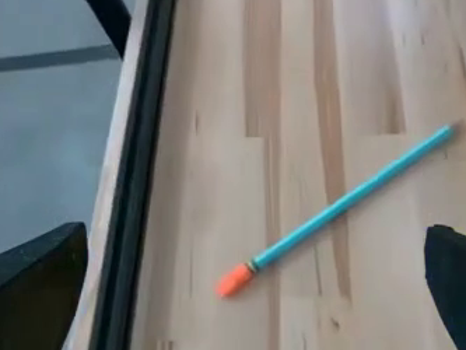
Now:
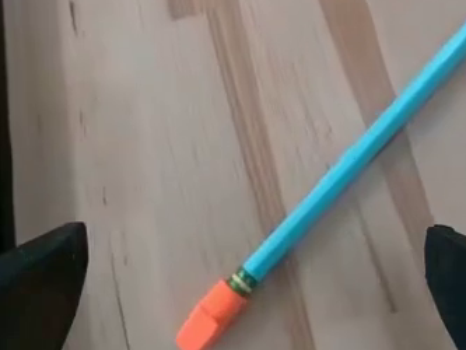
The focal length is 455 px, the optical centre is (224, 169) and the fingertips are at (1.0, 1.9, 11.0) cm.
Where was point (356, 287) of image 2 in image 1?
[305, 282]
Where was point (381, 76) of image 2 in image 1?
[341, 183]
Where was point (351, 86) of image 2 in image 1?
[326, 185]
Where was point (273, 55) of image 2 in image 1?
[291, 163]
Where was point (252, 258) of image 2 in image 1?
[259, 256]
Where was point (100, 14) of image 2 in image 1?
[210, 126]
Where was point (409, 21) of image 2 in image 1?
[361, 160]
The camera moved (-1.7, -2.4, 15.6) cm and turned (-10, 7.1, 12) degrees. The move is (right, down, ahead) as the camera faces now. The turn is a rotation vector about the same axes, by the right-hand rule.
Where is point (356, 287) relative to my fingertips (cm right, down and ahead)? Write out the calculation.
Same point in image 1: (305, 282)
Lens distortion: small
Corrected for the turn = (305, 282) rotated by (10, -7.1, -12) degrees = (259, 187)
Parallax in y = 187 - 287 = -100 px
Pixels from centre = 187 - 169 = 18 px
Depth = (focal length * move down - pixels from centre * move ahead) / parallax = (455 * (-2.4) - 18 * 15.6) / (-100) = (-1092 - 280.8) / (-100) = -1372.8 / (-100) = 13.7 cm
Right of the camera = (x - centre x) * depth / focal length = (356 - 224) * 13.7 / 455 = 4.0 cm
Down from the camera = (y - centre y) * depth / focal length = (287 - 169) * 13.7 / 455 = 3.6 cm
From the fingertips = (right, down, depth) - fingertips = (4.0, 3.6, 13.7) - (1.0, 1.9, 11.0) = (3.0, 1.7, 2.7) cm
Would the fingertips close on that exact spot? no
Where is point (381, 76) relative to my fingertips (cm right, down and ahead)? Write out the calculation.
Same point in image 1: (341, 183)
Lens distortion: small
Corrected for the turn = (341, 183) rotated by (10, -7.1, -12) degrees = (276, 86)
Parallax in x = 276 - 381 = -105 px
Pixels from centre = 276 - 224 = 52 px
Depth = (focal length * move right - pixels from centre * move ahead) / parallax = (455 * (-1.7) - 52 * 15.6) / (-105) = (-773.5 - 811.2) / (-105) = -1584.7 / (-105) = 15.1 cm
Right of the camera = (x - centre x) * depth / focal length = (381 - 224) * 15.1 / 455 = 5.2 cm
Down from the camera = (y - centre y) * depth / focal length = (76 - 169) * 15.1 / 455 = -3.1 cm
From the fingertips = (right, down, depth) - fingertips = (5.2, -3.1, 15.1) - (1.0, 1.9, 11.0) = (4.2, -5.0, 4.1) cm
Would the fingertips close on that exact spot? no
